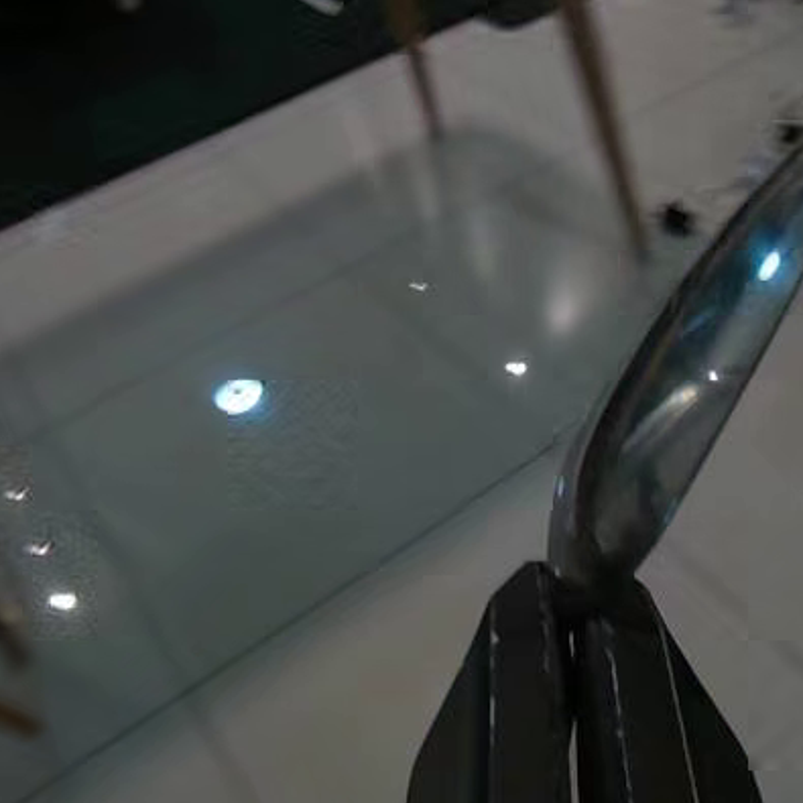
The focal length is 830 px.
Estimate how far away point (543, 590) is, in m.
0.095
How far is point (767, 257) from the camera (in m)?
0.112
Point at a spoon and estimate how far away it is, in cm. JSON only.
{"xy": [704, 377], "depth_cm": 10.5}
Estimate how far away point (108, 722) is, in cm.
94.2
